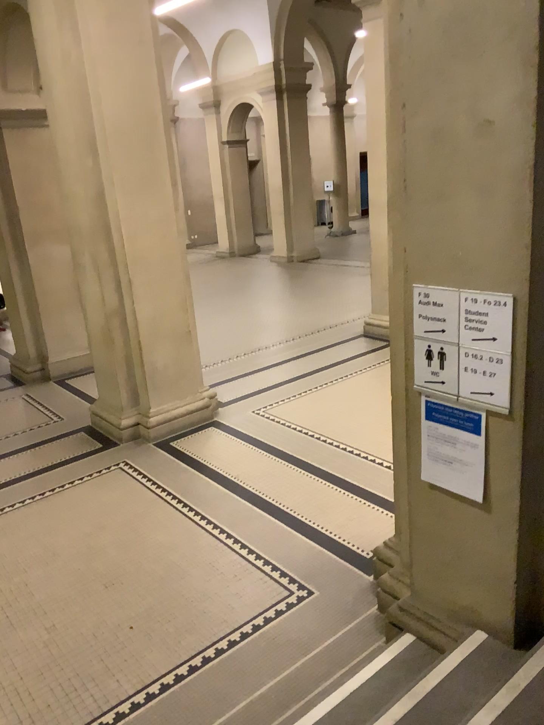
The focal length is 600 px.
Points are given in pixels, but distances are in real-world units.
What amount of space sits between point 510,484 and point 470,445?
21 cm

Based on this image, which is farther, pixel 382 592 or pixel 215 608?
pixel 215 608

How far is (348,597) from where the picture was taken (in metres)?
3.38

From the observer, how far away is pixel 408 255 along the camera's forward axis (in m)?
2.42

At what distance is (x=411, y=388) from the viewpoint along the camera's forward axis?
103 inches

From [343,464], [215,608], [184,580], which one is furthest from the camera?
[343,464]

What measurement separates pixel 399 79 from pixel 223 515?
10.1 ft

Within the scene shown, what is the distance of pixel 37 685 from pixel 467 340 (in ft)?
8.55

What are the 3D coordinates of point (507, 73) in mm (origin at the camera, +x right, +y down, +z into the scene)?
(760, -904, 1930)

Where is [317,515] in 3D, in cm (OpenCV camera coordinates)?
(33, 113, 420)

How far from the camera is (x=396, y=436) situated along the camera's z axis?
2.73 m

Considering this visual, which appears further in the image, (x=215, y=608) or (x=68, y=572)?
(x=68, y=572)

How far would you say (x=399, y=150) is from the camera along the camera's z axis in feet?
7.79

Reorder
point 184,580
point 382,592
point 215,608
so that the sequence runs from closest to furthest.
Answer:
point 382,592 < point 215,608 < point 184,580

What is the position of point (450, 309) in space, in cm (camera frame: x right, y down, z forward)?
(70, -18, 233)

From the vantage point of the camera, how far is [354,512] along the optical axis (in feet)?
13.8

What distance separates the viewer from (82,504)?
4.57 m

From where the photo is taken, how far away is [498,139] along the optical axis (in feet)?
6.57

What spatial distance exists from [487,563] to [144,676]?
1715 mm

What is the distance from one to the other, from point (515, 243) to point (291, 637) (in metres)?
2.24

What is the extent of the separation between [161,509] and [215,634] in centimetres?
139

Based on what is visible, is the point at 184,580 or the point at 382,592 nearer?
the point at 382,592

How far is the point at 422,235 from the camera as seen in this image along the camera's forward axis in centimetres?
235
